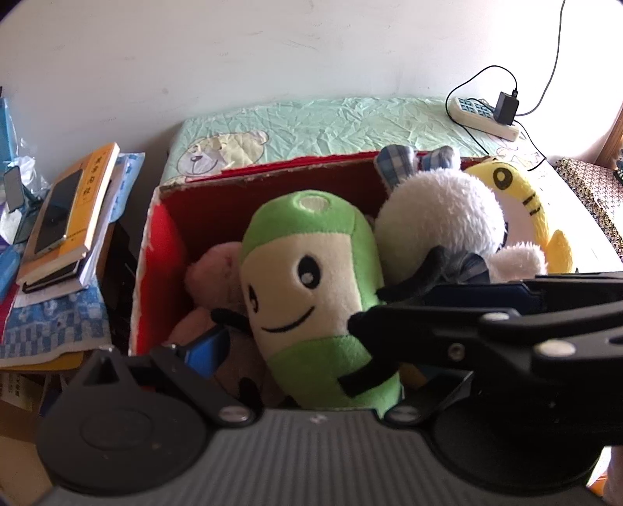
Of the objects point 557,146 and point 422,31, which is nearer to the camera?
point 422,31

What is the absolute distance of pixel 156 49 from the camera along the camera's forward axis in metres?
0.368

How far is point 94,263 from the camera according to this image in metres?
0.291

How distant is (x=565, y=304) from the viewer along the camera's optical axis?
95 millimetres

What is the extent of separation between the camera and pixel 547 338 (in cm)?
5.1

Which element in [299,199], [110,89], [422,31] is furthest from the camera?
[422,31]

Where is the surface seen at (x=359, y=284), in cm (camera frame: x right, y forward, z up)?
(1.6, 12.5, -1.1)

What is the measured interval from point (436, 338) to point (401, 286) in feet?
0.185

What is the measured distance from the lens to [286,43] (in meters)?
0.440

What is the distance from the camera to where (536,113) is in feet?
2.144

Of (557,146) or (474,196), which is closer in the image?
(474,196)

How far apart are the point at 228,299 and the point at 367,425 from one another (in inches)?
5.26

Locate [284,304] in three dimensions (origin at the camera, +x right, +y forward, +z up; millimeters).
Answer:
(-16, 124, -20)

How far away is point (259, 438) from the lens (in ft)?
0.170

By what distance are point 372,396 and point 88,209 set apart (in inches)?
16.50

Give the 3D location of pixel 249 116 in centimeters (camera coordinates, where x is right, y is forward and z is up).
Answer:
(-13.9, 50.1, 27.3)

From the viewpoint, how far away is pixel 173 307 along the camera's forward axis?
0.176 metres

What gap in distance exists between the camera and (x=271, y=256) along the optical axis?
12.8 centimetres

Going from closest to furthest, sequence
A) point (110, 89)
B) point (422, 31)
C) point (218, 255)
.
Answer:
1. point (218, 255)
2. point (110, 89)
3. point (422, 31)

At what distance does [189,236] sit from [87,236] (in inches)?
7.98

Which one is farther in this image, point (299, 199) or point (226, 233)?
point (226, 233)

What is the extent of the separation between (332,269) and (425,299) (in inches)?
1.96

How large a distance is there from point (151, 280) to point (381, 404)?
0.142 m
